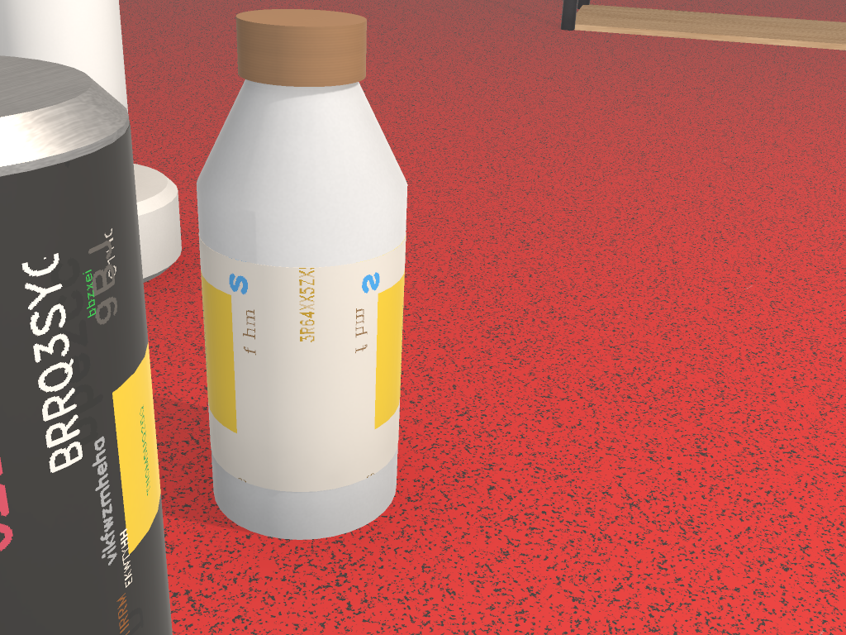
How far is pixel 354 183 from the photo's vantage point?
0.22m

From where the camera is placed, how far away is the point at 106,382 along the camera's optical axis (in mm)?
119

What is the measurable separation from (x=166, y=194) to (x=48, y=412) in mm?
308

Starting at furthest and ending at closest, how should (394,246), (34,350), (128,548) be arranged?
(394,246)
(128,548)
(34,350)

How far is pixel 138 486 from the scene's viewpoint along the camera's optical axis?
5.16 inches

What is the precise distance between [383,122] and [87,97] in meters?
0.59

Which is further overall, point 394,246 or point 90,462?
point 394,246

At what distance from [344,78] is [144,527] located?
121 millimetres

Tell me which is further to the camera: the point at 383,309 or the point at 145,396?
the point at 383,309

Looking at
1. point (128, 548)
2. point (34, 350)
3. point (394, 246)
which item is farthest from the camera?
point (394, 246)

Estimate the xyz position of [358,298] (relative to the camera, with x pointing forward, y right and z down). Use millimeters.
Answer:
(230, -15, -4)

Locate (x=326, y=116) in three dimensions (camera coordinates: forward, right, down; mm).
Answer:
(219, -22, -45)

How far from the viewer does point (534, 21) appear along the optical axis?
1231 millimetres

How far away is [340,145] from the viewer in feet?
0.72

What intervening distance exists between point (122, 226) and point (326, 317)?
4.39 inches

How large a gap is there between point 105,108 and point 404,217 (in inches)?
5.02

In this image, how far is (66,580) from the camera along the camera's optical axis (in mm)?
122

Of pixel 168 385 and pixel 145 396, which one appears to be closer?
pixel 145 396

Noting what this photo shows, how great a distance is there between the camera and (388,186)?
229mm

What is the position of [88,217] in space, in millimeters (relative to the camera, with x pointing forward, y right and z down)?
(110, -38, -11)

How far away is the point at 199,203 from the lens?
232 millimetres

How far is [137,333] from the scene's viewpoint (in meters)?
0.13

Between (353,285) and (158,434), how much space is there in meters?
0.10
